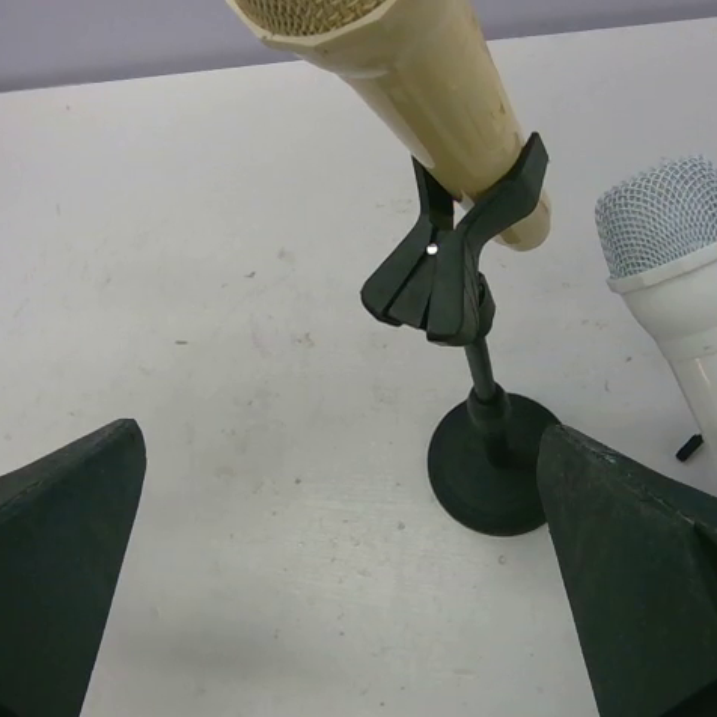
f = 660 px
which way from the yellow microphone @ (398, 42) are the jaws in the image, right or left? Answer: Left
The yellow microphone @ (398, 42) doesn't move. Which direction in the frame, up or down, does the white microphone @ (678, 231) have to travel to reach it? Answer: Up
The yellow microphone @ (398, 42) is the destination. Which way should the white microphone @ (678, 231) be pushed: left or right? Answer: Left
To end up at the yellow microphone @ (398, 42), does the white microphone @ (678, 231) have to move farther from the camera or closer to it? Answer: Closer
